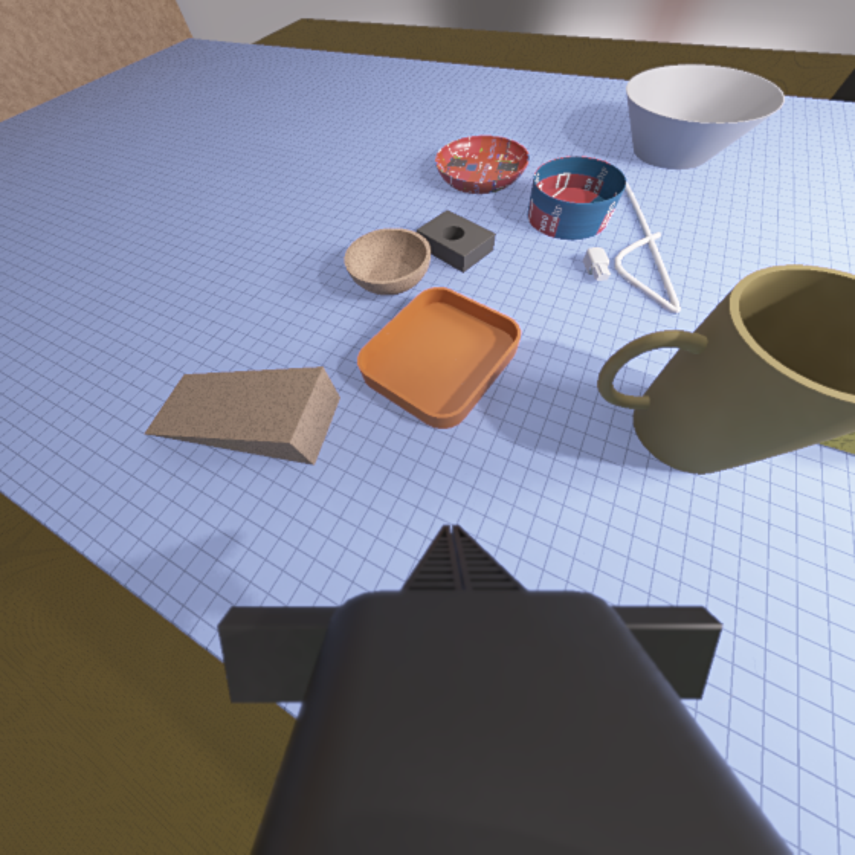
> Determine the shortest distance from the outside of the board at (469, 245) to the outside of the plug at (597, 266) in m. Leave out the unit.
0.10
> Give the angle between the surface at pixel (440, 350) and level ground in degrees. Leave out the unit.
0
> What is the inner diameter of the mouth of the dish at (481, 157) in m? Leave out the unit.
0.12
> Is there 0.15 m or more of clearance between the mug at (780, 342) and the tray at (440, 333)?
no
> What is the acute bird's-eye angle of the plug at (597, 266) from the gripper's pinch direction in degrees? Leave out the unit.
87
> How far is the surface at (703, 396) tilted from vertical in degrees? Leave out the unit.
3
